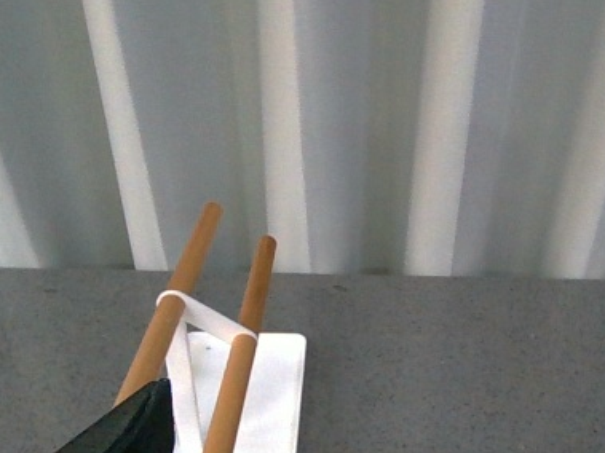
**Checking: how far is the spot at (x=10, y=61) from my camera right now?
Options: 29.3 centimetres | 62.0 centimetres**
62.0 centimetres

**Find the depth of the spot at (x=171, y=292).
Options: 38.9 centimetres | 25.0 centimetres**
38.9 centimetres

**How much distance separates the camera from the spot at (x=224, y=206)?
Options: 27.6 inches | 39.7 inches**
27.6 inches

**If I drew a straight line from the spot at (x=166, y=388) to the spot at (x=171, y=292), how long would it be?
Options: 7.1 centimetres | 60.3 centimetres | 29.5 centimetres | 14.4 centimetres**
29.5 centimetres

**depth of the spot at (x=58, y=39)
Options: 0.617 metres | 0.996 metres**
0.617 metres

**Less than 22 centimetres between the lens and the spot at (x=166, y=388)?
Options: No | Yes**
Yes

